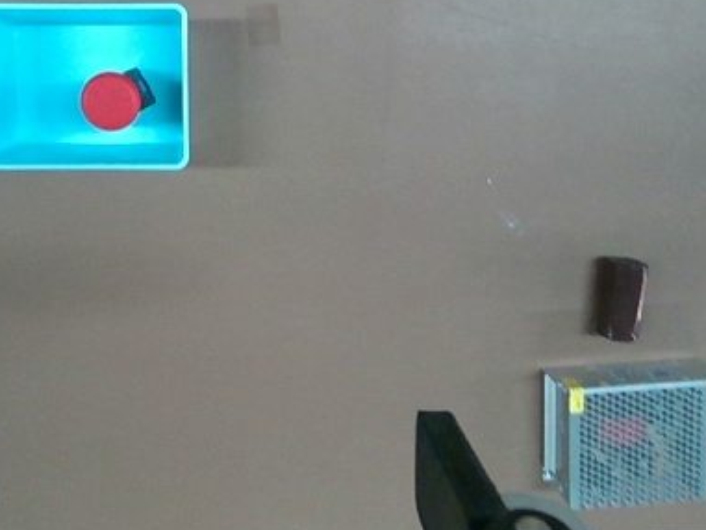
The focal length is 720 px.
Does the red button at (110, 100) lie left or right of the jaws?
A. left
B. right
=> A.
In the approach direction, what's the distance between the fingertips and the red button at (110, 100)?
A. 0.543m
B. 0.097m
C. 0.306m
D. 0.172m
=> C.
